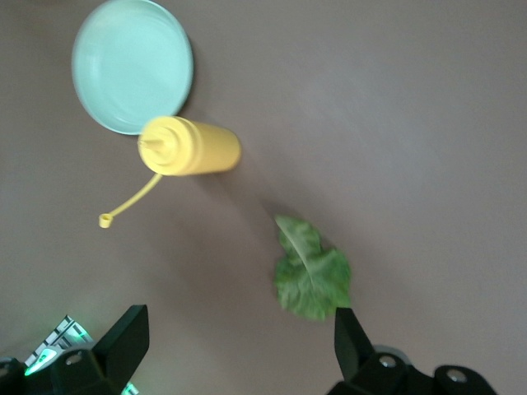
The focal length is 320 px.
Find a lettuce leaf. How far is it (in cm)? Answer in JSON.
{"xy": [312, 276], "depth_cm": 46.0}
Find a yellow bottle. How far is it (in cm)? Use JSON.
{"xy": [192, 147], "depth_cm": 32.1}
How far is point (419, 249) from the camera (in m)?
0.441
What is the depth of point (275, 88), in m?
0.457
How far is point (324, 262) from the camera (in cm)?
45.4
